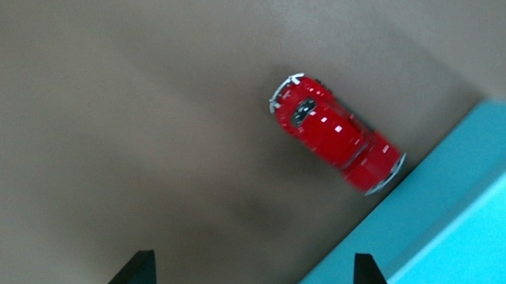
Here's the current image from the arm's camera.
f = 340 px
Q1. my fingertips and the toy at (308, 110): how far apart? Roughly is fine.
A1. 12 cm

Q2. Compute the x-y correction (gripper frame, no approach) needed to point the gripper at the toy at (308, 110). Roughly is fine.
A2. 3 cm right, 7 cm up

